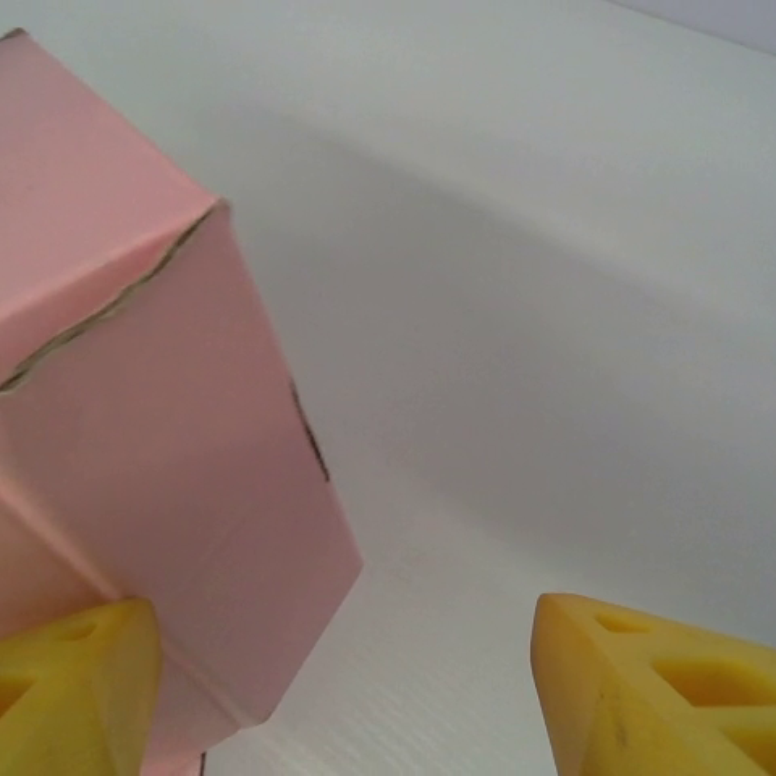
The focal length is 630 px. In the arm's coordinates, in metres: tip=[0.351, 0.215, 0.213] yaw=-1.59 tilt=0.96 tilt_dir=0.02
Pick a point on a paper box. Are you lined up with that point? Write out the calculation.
Paper box: pixel (123, 451)
Going straight down, the gripper lands at: (374, 694)
Error right in the picture ≈ -0.028 m
Error up in the picture ≈ 0.019 m
Picture right, in the arm's axes = (cos(yaw), sin(yaw)) = (cos(-1.59), sin(-1.59)) = (-0.019, -1.000)
Picture up, in the arm's axes = (-sin(yaw), cos(yaw)) = (1.000, -0.019)
Move = error right * picture right + error up * picture up = -0.028 * (-0.019, -1.000) + 0.019 * (1.000, -0.019) = (0.020, 0.028) m
New position = tip + move = (0.351, 0.215) + (0.020, 0.028) = (0.371, 0.243) m
Length of the move = sqrt(0.020^2 + 0.028^2) = 0.034 m
Lined up (within 0.02 m)? 0.034 >= 0.02, so no
